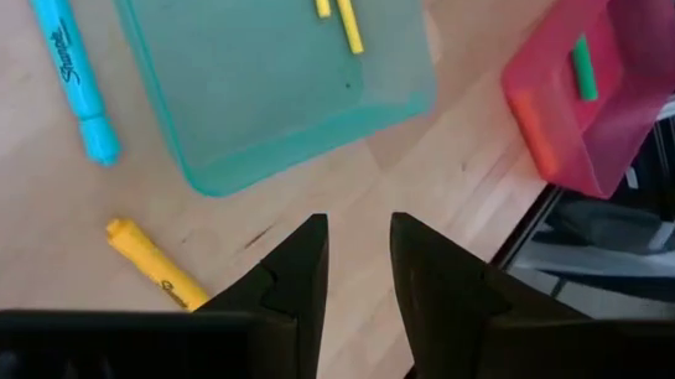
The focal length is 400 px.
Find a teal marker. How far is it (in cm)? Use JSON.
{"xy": [68, 51], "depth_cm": 22.2}
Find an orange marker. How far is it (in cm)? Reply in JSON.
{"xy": [154, 266], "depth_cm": 25.8}
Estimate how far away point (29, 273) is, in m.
0.228
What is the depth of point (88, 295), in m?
0.246
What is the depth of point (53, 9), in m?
0.216
